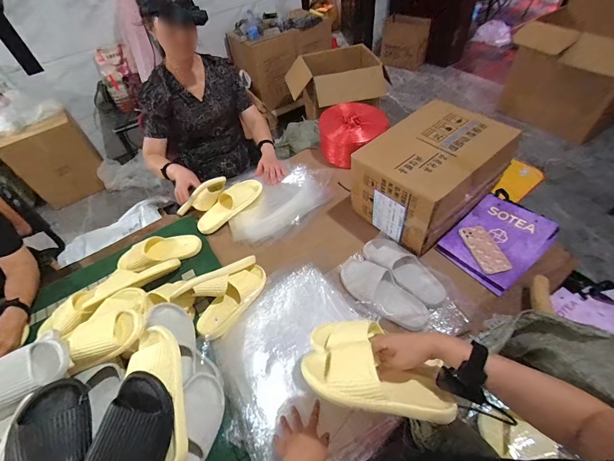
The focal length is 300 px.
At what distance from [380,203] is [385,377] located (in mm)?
478

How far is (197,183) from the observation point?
1.048 m

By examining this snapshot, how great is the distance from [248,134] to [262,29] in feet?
3.791

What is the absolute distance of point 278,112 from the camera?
218.8cm

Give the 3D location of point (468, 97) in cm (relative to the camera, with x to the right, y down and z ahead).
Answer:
(123.9, -102.3, 233.2)

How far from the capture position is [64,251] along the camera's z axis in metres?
1.280

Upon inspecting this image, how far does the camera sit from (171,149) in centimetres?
121.8

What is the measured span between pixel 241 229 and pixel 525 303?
2.628 feet

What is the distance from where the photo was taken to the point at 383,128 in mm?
1108

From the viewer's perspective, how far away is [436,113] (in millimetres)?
874

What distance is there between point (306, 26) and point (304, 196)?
166.4cm

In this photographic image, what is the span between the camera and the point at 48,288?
890 millimetres

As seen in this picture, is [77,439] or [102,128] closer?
[77,439]

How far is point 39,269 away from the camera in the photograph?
3.139 feet

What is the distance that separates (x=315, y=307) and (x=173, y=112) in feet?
2.973

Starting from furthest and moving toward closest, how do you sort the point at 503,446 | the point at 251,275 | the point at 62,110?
the point at 62,110
the point at 251,275
the point at 503,446

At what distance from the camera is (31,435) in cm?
48.1

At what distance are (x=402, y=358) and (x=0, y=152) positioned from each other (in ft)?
7.636

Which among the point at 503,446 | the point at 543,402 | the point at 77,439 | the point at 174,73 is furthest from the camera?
the point at 174,73

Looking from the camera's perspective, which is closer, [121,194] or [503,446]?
[503,446]

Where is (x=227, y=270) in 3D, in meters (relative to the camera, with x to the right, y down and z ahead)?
(-0.228, 0.115, 0.874)

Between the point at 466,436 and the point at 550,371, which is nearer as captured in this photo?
the point at 466,436

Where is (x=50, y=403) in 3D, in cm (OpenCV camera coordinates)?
(-42.7, 28.8, 50.6)
